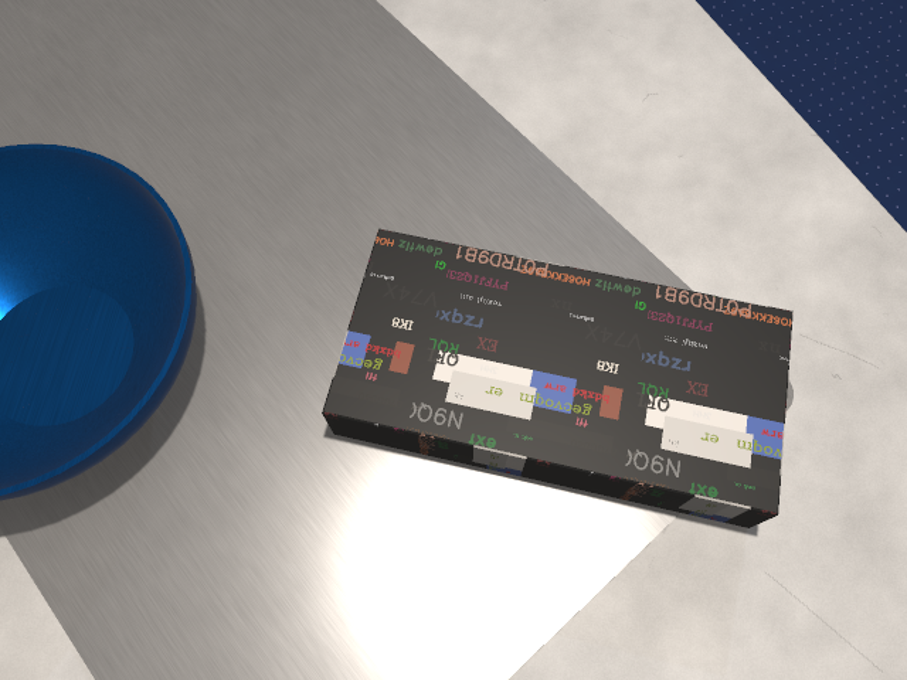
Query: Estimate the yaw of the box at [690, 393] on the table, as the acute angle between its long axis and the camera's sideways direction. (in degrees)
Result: 13
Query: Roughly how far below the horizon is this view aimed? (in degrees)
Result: 68
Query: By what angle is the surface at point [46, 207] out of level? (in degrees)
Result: 50
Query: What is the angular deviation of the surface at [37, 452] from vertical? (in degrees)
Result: 53
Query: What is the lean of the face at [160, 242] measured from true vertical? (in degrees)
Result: 36
